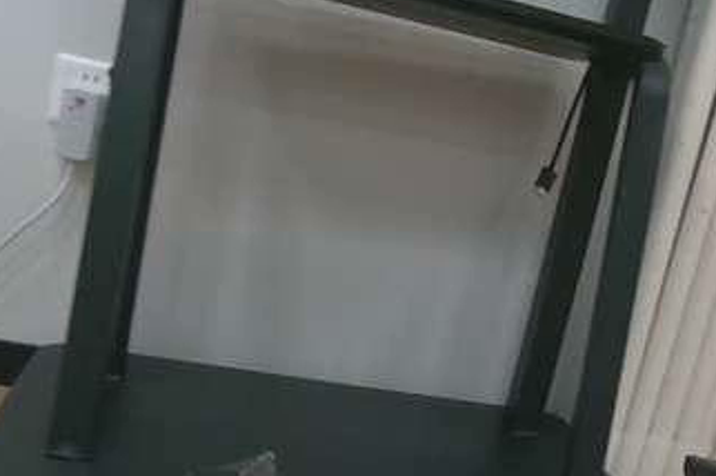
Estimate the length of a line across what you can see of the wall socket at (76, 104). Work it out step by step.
Actual size ~ 12.2 cm
Opposite edges: (68, 158), (84, 59)
Size in the image = sqrt((84 - 68)**2 + (158 - 59)**2) = 100 px
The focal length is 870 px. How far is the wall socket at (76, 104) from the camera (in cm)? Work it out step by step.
Distance from the camera = focal length * actual size / size in the image = 870 * 12.2 / 100 = 106.1 cm
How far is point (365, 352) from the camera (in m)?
1.200
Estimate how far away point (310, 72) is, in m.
1.097
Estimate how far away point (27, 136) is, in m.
1.065
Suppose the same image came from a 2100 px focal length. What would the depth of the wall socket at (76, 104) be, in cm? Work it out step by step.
Distance from the camera = focal length * actual size / size in the image = 2100 * 12.2 / 100 = 256.2 cm
